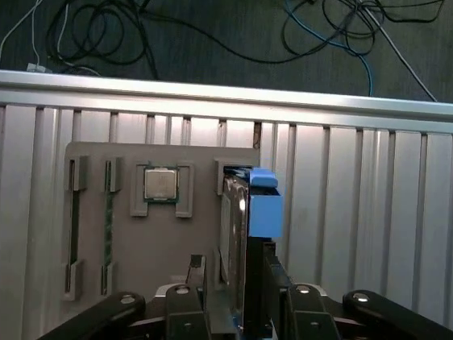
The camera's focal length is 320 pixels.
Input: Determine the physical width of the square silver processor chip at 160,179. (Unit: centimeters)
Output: about 3.4 centimeters
